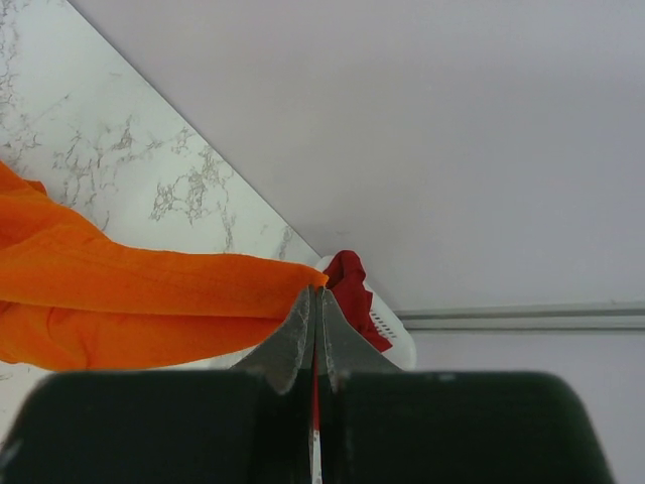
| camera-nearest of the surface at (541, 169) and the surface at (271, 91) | surface at (541, 169) |
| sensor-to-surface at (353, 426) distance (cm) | 3.1 |
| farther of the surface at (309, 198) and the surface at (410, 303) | surface at (410, 303) |
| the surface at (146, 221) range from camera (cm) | 46.9 |
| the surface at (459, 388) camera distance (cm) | 3.3 |
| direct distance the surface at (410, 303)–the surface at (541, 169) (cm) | 33.7 |
